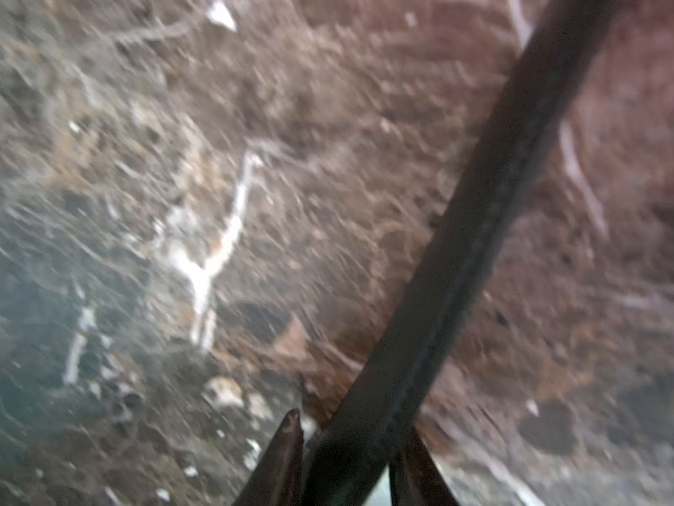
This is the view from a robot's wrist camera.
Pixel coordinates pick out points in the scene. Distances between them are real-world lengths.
Pixel (x=156, y=297) and pixel (x=490, y=71) sit about 5.0 inches from each other.
The distance from the camera to pixel (x=221, y=428) exceeds that to pixel (x=423, y=132) by 1.1 inches.
From where the picture was taken, pixel (x=156, y=297) is about 4.2 inches away.
From the lens, pixel (x=185, y=286) is about 4.0 inches away.
The camera is separated from pixel (x=152, y=25) by 3.7 inches.
The distance from the camera to pixel (x=228, y=476) comes out to 4.3 inches.
From the viewpoint of this photo, pixel (x=490, y=71) is 3.0 inches away.
